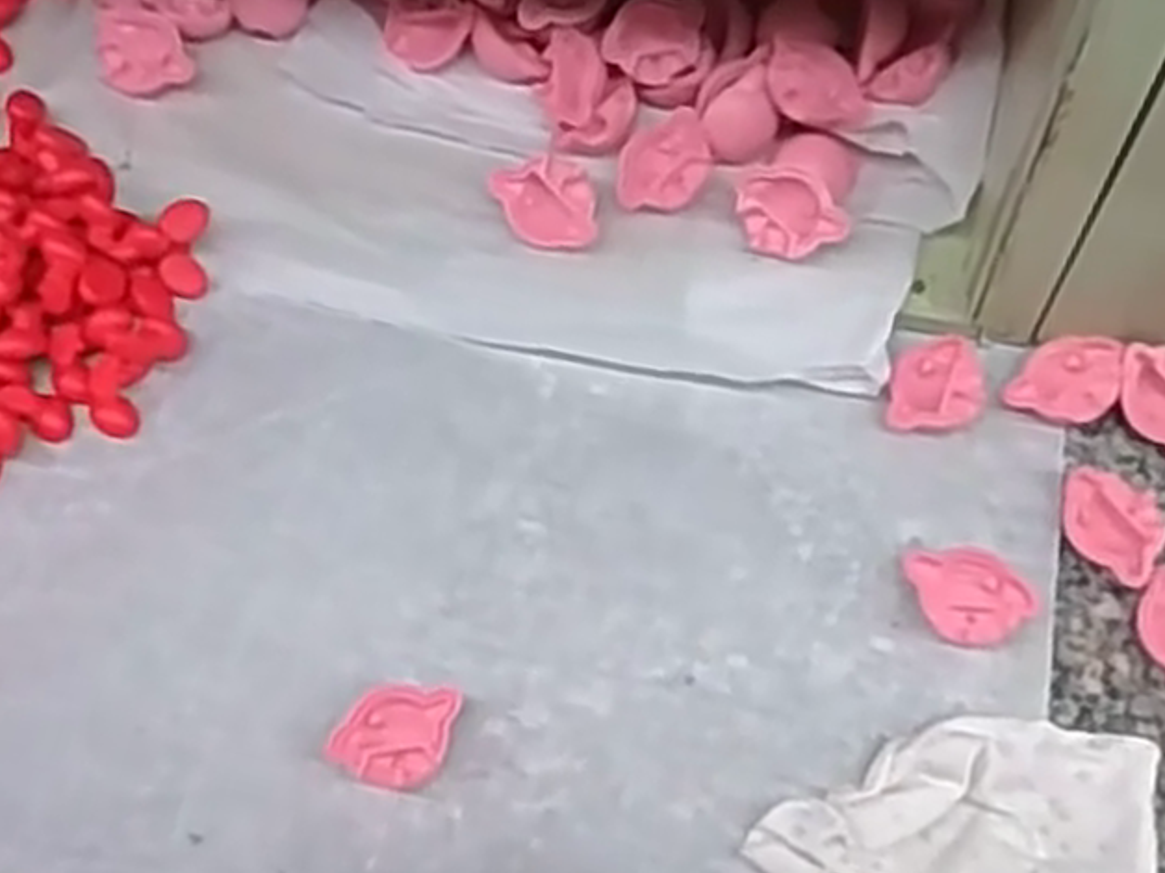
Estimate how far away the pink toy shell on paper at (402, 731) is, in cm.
41.4
